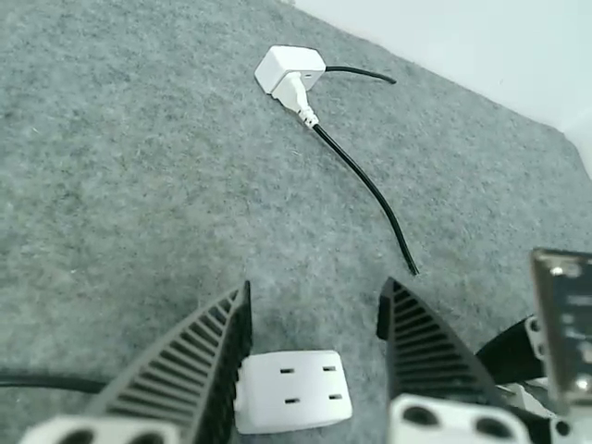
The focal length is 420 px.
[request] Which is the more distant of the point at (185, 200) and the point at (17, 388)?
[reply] point at (185, 200)
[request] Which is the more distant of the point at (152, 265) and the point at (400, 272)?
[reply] point at (400, 272)
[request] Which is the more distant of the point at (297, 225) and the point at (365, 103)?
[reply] point at (365, 103)
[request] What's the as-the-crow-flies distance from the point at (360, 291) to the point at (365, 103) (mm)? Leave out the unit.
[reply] 196
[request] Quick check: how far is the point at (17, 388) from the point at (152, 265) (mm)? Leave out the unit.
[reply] 67
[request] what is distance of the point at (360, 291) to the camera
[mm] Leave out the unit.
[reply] 247
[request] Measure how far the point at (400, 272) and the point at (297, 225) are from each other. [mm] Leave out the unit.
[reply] 80
